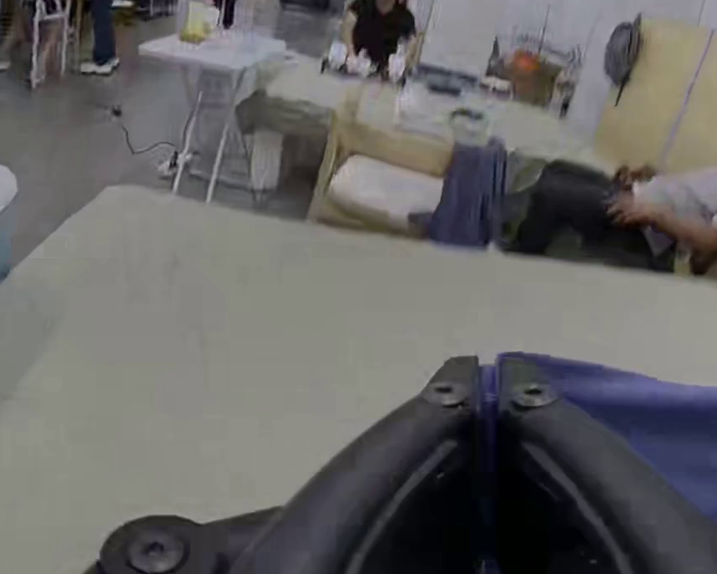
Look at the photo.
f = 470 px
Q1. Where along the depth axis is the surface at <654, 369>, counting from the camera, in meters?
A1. 0.89

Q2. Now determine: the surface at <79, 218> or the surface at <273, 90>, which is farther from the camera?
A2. surface at <273, 90>

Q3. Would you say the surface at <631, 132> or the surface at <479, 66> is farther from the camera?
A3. surface at <479, 66>

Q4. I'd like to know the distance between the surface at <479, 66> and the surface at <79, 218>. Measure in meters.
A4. 6.39

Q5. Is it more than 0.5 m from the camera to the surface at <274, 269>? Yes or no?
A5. yes

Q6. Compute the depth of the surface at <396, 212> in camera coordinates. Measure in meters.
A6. 1.43

